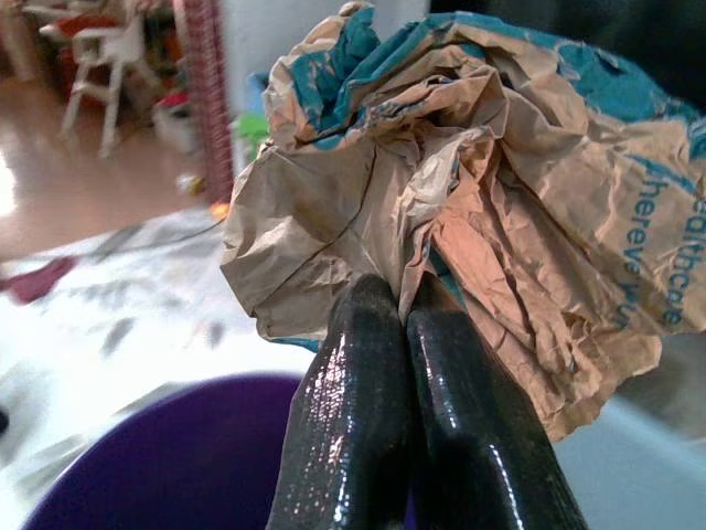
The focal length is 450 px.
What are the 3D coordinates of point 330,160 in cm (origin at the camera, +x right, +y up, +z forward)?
(-0.6, 2.8, 12.6)

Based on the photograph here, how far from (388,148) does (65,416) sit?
116.1 cm

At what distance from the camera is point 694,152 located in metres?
0.106

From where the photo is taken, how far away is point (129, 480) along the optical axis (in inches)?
13.64

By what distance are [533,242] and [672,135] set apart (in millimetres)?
40

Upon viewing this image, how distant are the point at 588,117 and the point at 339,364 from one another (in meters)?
0.098

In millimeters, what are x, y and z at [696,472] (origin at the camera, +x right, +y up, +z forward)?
(227, -138, 293)

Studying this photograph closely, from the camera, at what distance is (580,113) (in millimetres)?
113

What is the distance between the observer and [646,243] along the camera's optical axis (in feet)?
0.341

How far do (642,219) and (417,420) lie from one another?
0.079m

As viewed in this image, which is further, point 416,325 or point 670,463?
point 670,463

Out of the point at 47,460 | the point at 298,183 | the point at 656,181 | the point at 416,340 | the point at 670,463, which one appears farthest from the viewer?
the point at 47,460

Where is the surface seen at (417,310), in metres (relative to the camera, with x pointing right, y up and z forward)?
(0.011, -0.008, 0.076)

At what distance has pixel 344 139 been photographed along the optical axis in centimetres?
12.1

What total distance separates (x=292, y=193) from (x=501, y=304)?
2.58 inches

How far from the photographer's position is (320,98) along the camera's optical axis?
0.416 feet

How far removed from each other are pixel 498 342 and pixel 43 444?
113.2cm

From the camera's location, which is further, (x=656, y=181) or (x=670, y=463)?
(x=670, y=463)

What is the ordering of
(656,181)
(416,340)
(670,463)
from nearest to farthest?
(416,340) < (656,181) < (670,463)

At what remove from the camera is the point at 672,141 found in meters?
0.106

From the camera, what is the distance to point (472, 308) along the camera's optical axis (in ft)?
0.387

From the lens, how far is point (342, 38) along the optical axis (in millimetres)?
132

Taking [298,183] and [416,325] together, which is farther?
[298,183]
